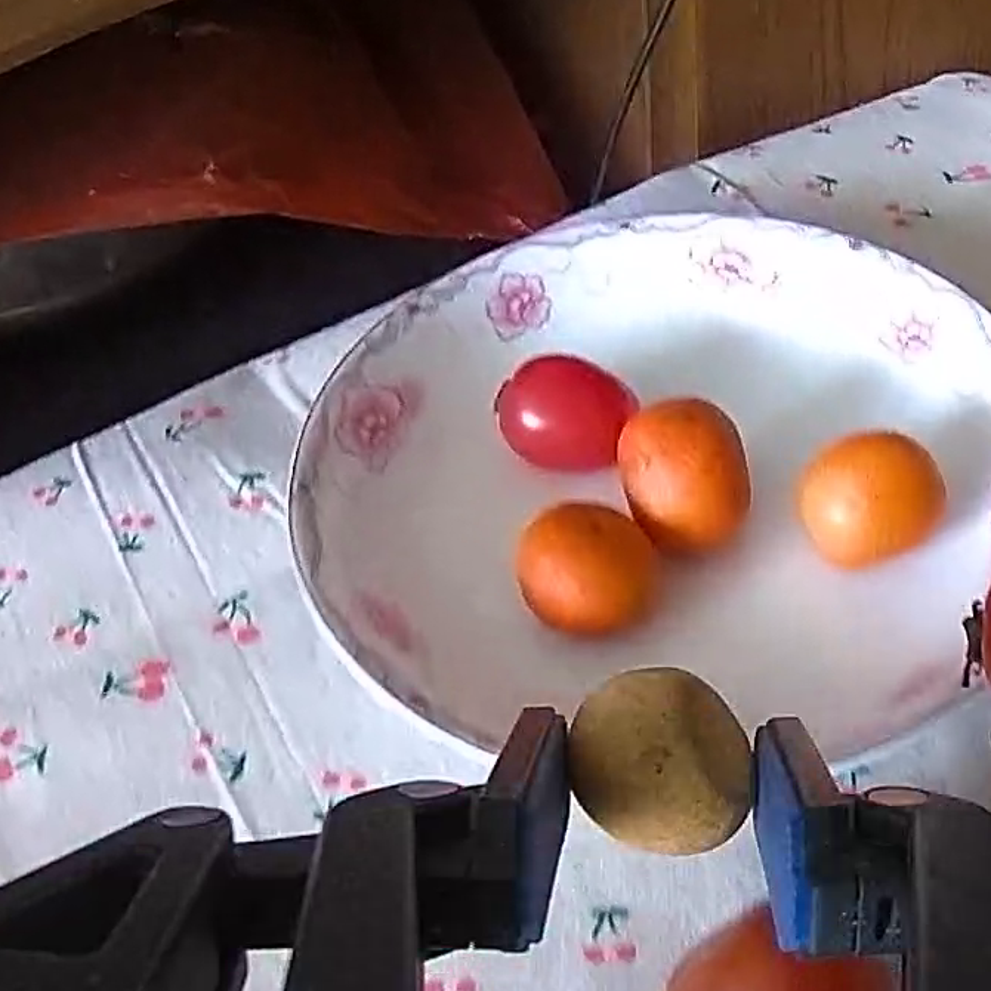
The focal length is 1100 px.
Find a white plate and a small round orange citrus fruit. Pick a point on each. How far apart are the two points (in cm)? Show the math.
White plate: at (814, 335), depth: about 31.0 cm
Small round orange citrus fruit: at (583, 562), depth: about 23.4 cm
Offset in the image plane: about 8.4 cm
Depth offset = 31.0 - 23.4 = 7.6 cm
Straight-line distance = sqrt(offset in the image plane^2 + depth offset^2) = sqrt(8.4^2 + 7.6^2) = 11.3 cm
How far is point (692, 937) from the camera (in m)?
0.20
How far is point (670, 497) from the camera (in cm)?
24.5
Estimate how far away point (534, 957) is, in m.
0.20
